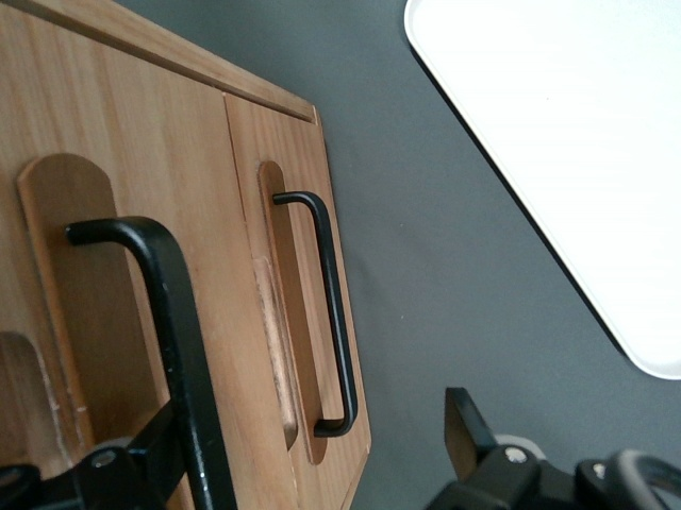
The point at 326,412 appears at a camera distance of 30.4 cm.
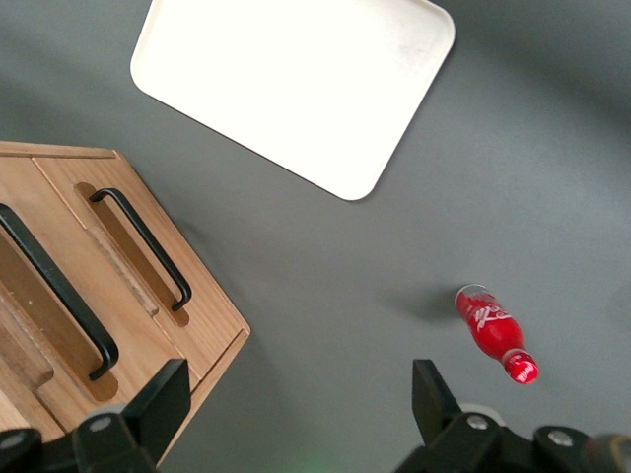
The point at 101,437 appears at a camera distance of 9.3 cm.
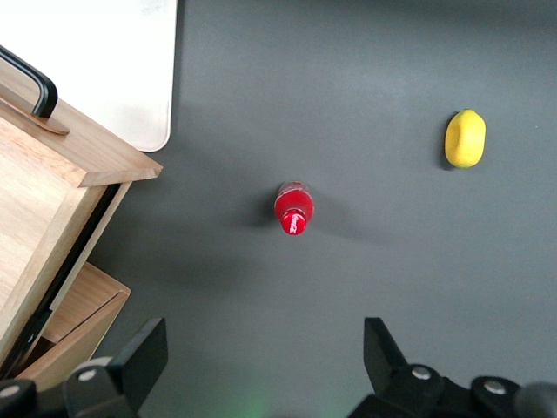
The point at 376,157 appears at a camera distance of 54.0 cm.
